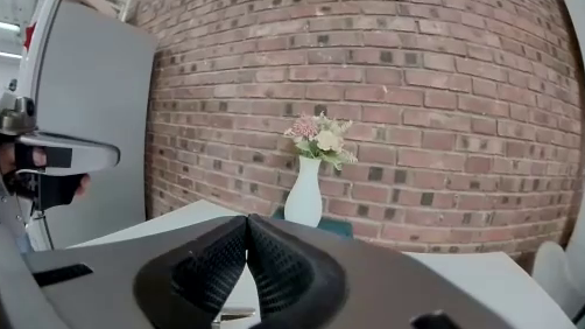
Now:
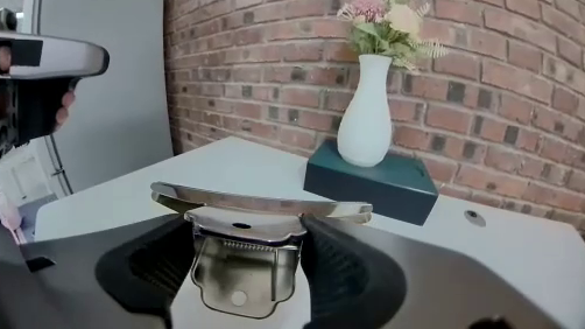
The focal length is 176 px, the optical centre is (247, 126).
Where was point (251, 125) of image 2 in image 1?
[219, 192]
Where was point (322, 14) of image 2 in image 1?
[278, 115]
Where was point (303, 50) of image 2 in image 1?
[263, 140]
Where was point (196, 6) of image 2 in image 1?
[179, 83]
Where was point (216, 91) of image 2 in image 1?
[190, 159]
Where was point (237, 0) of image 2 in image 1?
[215, 90]
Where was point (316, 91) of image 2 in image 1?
[271, 171]
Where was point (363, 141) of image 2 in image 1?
[302, 212]
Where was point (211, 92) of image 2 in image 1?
[186, 160]
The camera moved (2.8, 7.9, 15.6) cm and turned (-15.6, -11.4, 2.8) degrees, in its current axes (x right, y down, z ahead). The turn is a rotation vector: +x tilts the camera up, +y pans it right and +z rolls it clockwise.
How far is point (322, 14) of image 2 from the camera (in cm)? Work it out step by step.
Same point in image 1: (278, 115)
Lens distortion: too large to triangulate
Depth ≈ 38.7 cm
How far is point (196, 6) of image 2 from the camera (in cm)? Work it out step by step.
Same point in image 1: (179, 83)
Lens distortion: too large to triangulate
Depth ≈ 64.7 cm
